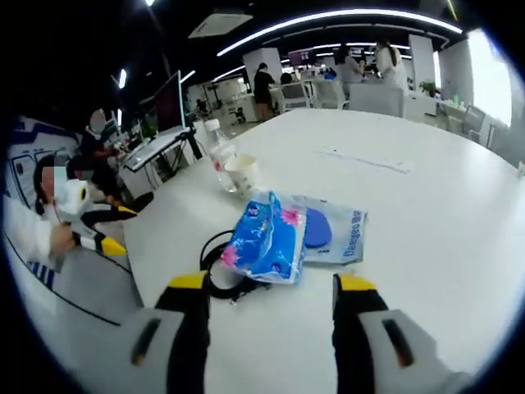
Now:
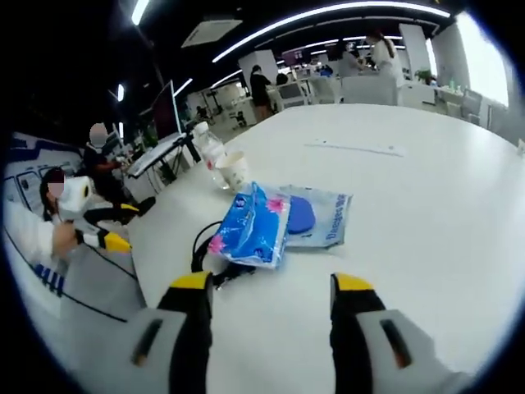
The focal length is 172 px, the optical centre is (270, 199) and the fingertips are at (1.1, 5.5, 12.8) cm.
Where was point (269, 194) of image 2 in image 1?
[284, 205]
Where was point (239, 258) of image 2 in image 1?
[259, 274]
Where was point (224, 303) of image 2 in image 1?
[236, 316]
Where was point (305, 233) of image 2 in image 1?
[322, 248]
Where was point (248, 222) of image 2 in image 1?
[266, 235]
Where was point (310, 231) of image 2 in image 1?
[327, 247]
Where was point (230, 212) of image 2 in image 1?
[242, 221]
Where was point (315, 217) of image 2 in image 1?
[331, 233]
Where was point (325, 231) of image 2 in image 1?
[342, 248]
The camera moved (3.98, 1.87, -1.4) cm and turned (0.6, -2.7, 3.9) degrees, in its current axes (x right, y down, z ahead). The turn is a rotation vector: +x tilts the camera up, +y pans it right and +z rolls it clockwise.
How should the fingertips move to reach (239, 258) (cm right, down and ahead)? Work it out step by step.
Same point in image 1: (259, 274)
Lens distortion: small
Without the rotation = (259, 274) rotated by (-0.6, 2.7, -3.9) degrees = (272, 276)
Shift in x = 272 - 239 = 33 px
Pixels from centre = 272 - 270 = 2 px
Depth = (focal length * move right - pixels from centre * move ahead) / shift = (172 * 3.98 - 2 * (-1.4)) / 33 = (684.56 - (-2.8)) / 33 = 687.36 / 33 = 20.8 cm
Right of the camera ~ -3.9 cm
Down from the camera ~ 7.4 cm
From the fingertips = (right, down, depth) - fingertips = (-3.9, 7.4, 20.8) - (1.1, 5.5, 12.8) = (-5.0, 1.9, 8.0) cm
Between the fingers? no
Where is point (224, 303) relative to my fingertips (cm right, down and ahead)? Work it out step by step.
Same point in image 1: (236, 316)
Lens distortion: too large to triangulate
Depth ~ 19.9 cm
Right of the camera ~ -6.3 cm
Down from the camera ~ 14.2 cm
From the fingertips = (right, down, depth) - fingertips = (-6.3, 14.2, 19.9) - (1.1, 5.5, 12.8) = (-7.4, 8.7, 7.1) cm
Between the fingers? no
